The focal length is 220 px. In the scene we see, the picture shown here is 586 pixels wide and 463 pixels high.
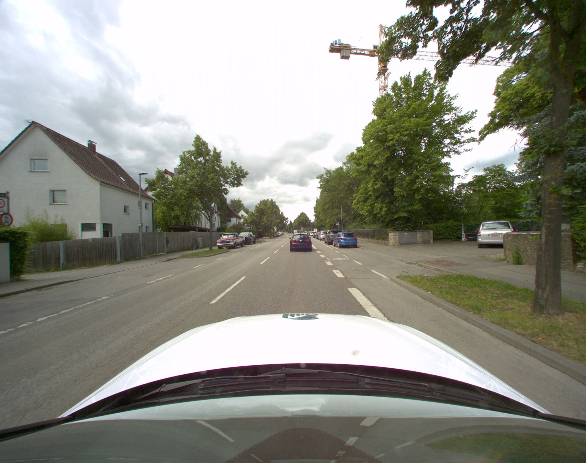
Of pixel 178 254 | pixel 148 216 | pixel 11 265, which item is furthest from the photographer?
pixel 148 216

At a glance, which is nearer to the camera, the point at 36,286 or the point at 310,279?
the point at 310,279

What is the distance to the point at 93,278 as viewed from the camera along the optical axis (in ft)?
31.4

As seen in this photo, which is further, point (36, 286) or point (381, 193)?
point (381, 193)

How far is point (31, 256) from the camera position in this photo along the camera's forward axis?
31.3 feet

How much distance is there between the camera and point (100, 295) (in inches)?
239

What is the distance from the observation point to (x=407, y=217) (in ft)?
62.4

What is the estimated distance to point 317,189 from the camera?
47.0 m

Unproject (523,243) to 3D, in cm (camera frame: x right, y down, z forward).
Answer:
(777, 46, 752)

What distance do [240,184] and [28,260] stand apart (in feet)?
45.8

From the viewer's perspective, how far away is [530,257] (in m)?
7.33

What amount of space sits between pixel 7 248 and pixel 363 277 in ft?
45.4

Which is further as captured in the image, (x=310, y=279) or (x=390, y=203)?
(x=390, y=203)

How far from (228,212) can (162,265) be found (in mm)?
46862

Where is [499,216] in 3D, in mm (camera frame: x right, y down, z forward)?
(19462, -1281, 21090)

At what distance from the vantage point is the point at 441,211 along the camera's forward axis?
1977cm

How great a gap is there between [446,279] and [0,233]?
16296mm

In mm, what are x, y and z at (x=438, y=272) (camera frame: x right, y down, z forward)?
(5108, 1515, 7909)

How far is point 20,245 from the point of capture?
920 centimetres

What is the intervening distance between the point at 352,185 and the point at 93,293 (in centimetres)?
3769

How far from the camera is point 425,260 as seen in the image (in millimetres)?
10385

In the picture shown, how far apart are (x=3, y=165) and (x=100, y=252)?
39.8ft

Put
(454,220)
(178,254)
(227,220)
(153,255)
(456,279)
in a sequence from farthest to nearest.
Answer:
(227,220)
(454,220)
(178,254)
(153,255)
(456,279)
